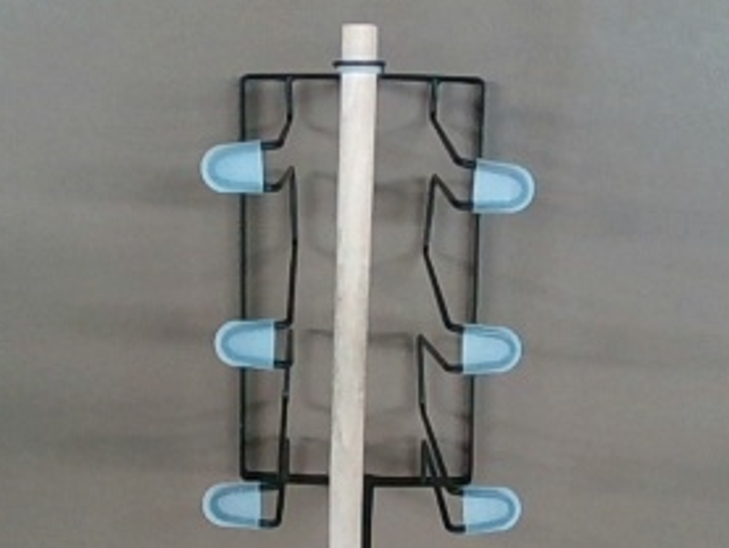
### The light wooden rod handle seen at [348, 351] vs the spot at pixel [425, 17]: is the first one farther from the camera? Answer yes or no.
No

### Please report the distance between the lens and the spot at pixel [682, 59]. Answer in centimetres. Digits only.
54.9

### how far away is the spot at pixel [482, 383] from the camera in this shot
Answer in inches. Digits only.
22.8

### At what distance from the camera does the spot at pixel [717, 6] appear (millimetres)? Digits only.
544

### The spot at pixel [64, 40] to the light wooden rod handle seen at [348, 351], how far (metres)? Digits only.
0.265

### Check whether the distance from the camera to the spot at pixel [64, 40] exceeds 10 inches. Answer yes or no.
Yes

